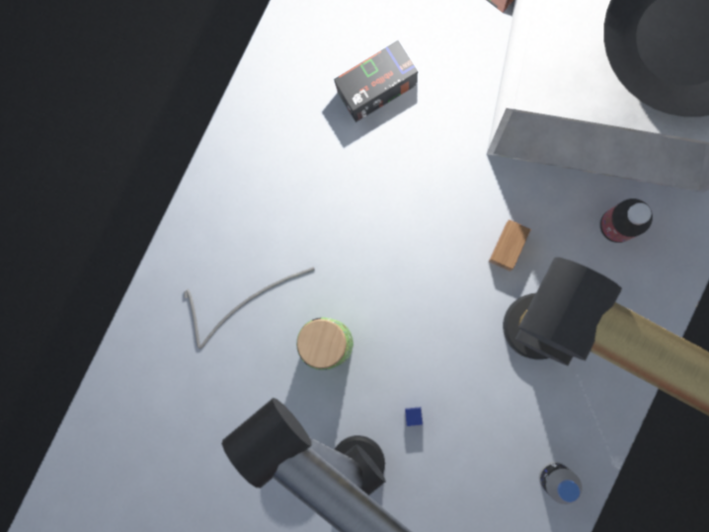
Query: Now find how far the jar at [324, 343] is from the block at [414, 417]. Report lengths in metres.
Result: 0.21 meters
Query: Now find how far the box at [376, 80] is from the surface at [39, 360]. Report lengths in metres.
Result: 1.40 meters
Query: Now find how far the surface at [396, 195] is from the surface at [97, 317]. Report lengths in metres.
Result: 1.19 meters
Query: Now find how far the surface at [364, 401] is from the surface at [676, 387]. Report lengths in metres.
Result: 0.57 meters
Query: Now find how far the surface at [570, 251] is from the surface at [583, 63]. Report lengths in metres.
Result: 0.36 meters
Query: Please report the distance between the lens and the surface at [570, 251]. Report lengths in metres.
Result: 1.36 meters
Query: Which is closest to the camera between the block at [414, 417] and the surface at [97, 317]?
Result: the block at [414, 417]
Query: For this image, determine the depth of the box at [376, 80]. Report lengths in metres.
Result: 1.33 meters
